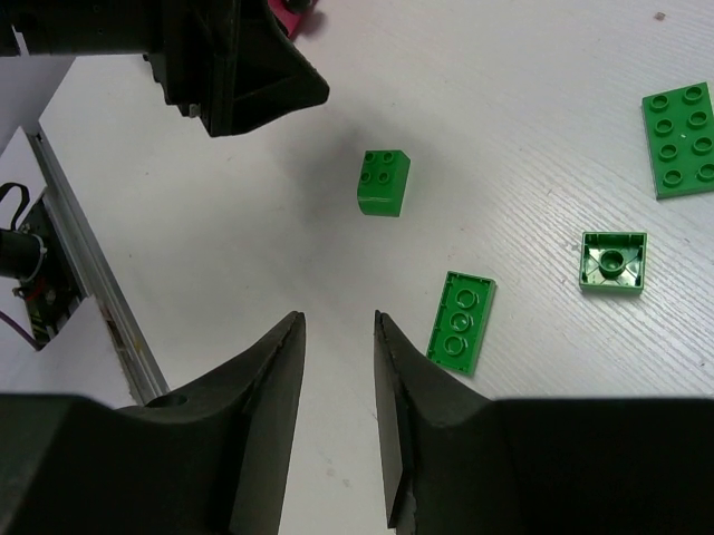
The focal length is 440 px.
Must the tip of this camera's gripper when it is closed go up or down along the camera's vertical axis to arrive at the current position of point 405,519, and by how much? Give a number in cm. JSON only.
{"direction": "down", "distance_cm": 2.7}

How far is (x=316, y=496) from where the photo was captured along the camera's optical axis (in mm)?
328

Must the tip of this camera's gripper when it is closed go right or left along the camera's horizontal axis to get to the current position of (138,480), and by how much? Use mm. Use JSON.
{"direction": "left", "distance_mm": 16}

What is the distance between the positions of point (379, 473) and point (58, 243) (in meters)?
0.54

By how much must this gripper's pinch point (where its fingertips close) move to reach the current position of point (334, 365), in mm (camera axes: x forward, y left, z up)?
(194, 12, -55)

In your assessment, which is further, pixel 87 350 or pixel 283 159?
pixel 87 350

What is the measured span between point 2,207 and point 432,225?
74.2 centimetres

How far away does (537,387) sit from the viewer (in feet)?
0.88

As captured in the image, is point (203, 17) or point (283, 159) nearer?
point (203, 17)

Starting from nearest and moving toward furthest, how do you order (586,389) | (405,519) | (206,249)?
1. (405,519)
2. (586,389)
3. (206,249)

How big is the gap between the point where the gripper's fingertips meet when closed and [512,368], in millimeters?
172

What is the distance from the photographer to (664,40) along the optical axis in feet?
0.89

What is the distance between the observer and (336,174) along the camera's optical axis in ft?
1.25

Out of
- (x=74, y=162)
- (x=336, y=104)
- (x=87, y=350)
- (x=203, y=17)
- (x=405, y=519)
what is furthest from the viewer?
(x=74, y=162)

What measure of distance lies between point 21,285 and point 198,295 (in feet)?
1.16

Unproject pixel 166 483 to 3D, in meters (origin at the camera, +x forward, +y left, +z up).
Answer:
(0.051, 0.023, -0.025)

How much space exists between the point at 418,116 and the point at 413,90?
2.5cm

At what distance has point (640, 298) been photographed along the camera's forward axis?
25.0cm

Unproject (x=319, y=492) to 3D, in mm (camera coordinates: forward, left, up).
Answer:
(327, 28, -164)

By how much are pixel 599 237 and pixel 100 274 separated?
537 mm

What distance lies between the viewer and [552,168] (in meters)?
0.29

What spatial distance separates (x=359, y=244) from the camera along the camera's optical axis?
0.35m

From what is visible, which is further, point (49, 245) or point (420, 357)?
point (49, 245)

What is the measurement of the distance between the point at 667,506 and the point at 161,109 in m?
0.62

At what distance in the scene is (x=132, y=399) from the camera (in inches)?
17.68

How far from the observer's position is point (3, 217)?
0.69m

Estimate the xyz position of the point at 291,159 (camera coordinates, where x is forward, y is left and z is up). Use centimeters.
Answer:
(41.1, 6.2, 10.7)
